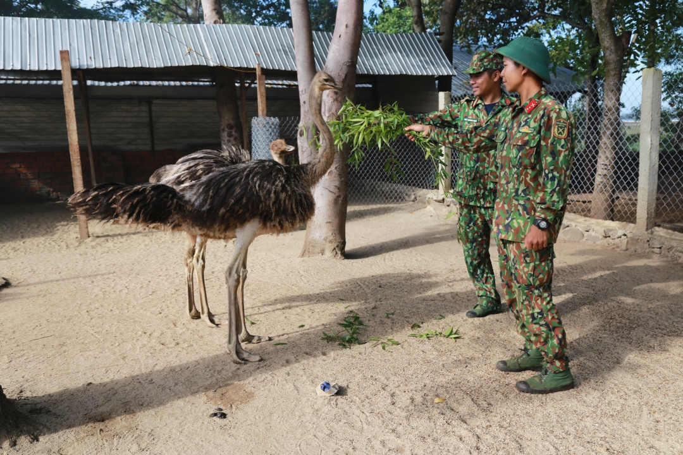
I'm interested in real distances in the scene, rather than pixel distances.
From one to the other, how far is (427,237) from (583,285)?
271 cm

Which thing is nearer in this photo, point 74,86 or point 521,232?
point 521,232

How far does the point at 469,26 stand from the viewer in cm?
1290

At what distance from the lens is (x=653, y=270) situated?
5.66m

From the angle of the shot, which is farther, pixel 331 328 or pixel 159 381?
pixel 331 328

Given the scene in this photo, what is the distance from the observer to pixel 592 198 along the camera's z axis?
7.79 m

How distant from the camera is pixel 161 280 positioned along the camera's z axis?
19.3 ft

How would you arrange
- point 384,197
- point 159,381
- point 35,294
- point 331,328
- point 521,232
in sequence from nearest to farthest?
point 521,232 < point 159,381 < point 331,328 < point 35,294 < point 384,197

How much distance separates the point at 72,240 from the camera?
789 cm

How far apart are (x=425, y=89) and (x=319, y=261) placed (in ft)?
18.9

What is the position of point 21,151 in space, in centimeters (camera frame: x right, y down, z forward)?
(-668, -159, 1095)

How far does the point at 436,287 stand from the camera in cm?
540

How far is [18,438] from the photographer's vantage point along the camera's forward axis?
2762 mm

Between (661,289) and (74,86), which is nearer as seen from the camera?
(661,289)

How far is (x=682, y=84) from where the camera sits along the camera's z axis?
9898 millimetres

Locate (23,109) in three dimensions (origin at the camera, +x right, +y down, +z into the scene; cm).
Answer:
(-664, -248, 1098)

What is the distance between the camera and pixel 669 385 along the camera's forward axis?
10.7 feet

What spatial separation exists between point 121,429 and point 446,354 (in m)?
2.18

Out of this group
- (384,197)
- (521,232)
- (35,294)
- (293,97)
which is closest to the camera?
(521,232)

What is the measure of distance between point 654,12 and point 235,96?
693 centimetres

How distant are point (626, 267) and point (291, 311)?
377cm

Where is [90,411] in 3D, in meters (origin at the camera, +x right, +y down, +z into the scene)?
(-1.49, 1.09, 3.12)

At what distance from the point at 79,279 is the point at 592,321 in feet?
17.4
